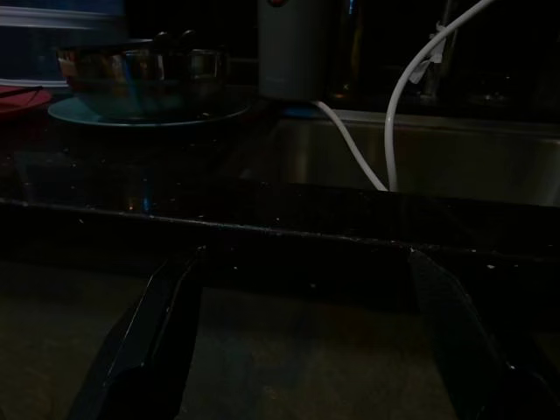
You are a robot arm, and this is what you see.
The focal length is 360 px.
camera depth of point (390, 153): 46 cm
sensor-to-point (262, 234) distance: 19 cm
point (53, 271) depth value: 26 cm
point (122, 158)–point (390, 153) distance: 33 cm
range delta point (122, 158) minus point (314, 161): -34 cm
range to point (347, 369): 26 cm
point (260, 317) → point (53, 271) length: 16 cm
